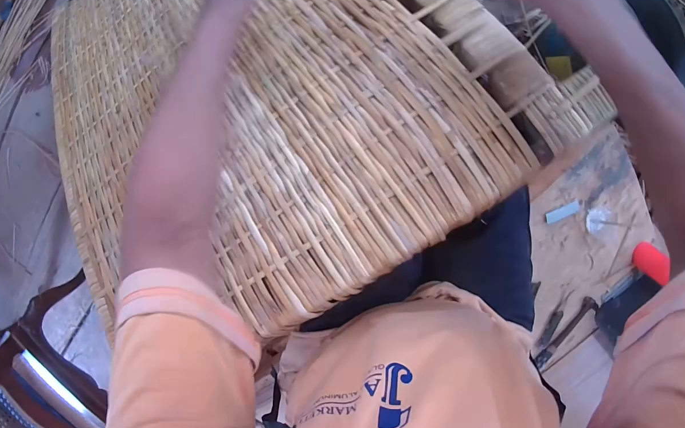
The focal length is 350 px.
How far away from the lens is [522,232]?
1.427 ft

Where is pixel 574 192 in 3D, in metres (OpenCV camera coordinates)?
(0.398, -0.042, 0.508)

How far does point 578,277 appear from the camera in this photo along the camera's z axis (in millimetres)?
564

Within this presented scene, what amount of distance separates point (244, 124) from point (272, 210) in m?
0.101

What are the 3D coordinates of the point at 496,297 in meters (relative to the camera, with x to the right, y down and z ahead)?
(0.203, 0.107, 0.422)

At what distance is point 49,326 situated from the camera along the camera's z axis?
1027 mm

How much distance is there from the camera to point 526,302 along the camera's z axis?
0.433 meters

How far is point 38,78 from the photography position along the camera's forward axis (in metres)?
0.669

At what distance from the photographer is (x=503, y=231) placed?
42.5 centimetres

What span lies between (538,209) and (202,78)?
52.5 cm

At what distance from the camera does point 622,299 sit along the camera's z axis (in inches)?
22.95

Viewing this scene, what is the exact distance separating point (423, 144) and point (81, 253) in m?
0.418

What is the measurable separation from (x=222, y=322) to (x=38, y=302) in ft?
2.413

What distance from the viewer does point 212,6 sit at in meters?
0.265

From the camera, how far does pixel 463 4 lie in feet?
1.012

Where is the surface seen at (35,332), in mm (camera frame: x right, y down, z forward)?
(-701, 263, 538)
